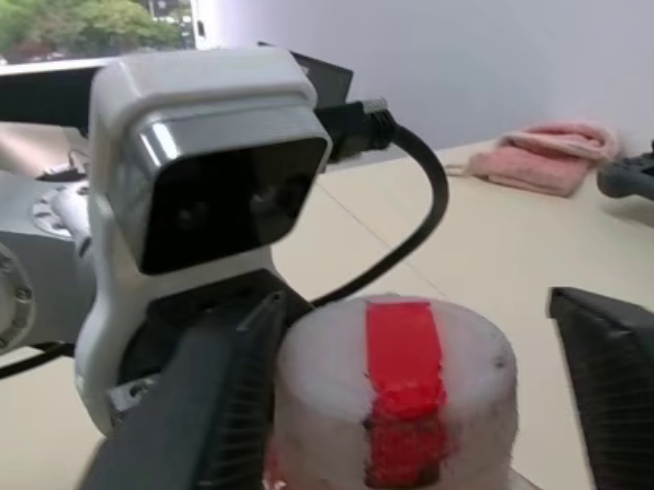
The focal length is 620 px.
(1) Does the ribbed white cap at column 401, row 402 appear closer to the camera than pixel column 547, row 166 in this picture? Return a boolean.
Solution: true
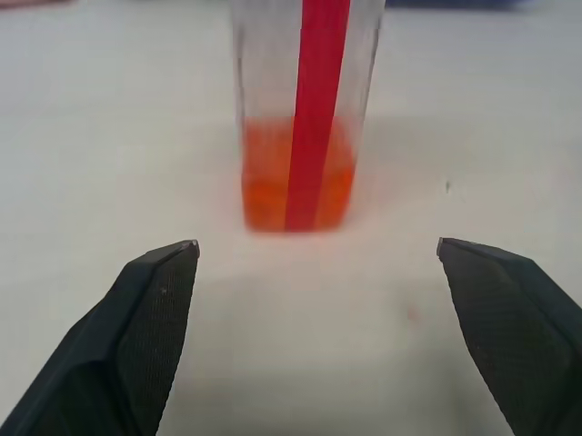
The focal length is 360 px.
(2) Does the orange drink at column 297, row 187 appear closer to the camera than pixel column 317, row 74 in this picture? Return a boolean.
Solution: false
